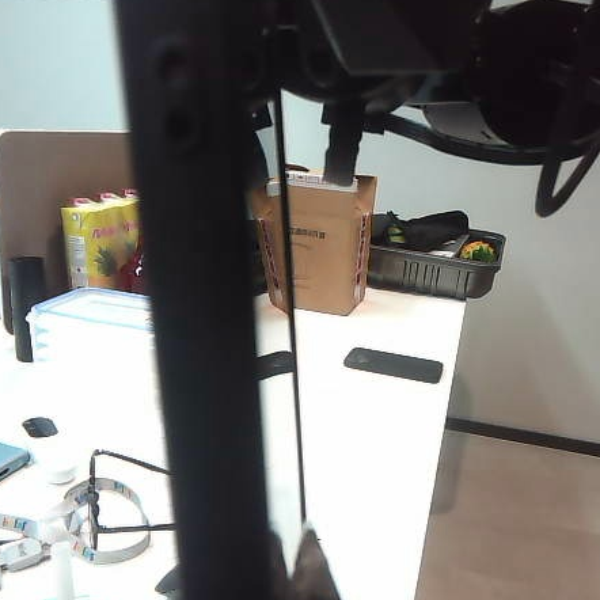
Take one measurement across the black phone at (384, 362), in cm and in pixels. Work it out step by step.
Real size ≈ 16.6 cm
Opposite edges: (346, 356), (441, 373)
Apparent size = sqrt((441 - 346)^2 + (373 - 356)^2) = 97 px
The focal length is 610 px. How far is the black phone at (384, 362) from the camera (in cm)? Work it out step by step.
Depth = focal length * real size / apparent size = 610 * 16.6 / 97 = 104.4 cm
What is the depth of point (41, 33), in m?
2.246
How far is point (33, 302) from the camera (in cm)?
95.6
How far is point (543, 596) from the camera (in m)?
1.595
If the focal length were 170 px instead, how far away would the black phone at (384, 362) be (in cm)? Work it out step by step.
Depth = focal length * real size / apparent size = 170 * 16.6 / 97 = 29.1 cm
